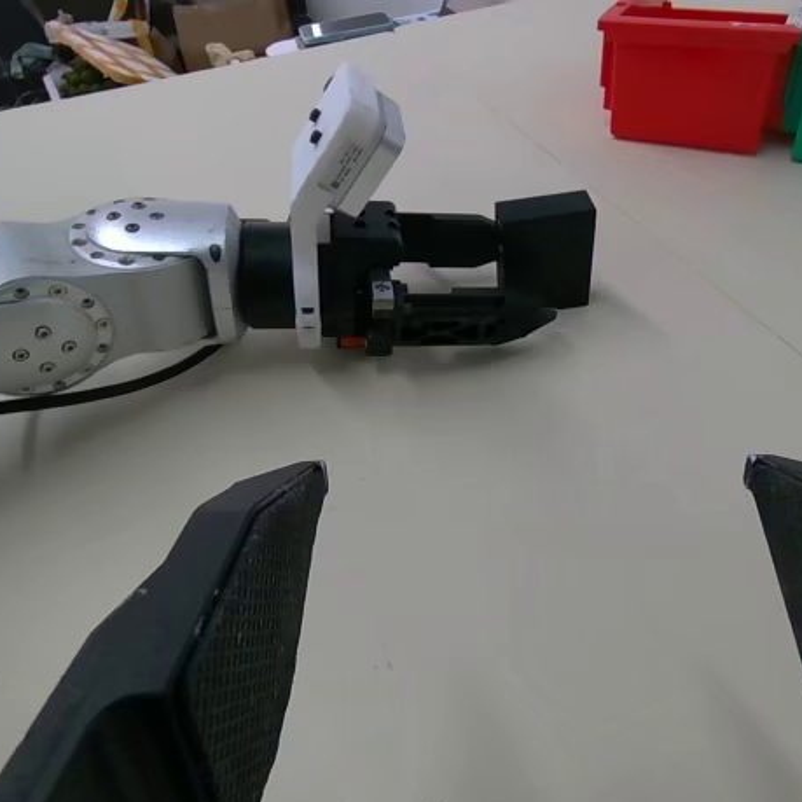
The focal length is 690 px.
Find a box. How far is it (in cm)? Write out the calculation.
Position in the image: (547, 245)
Endpoints: (500, 249), (593, 249)
Size in the image = 593 - 500 = 93 px
Real size ≈ 4.5 cm
Depth = focal length · real size / size in the image = 690 · 4.5 / 93 = 33.4 cm
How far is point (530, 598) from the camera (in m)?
0.224
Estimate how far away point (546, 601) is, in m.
0.223
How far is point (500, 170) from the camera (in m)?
0.496
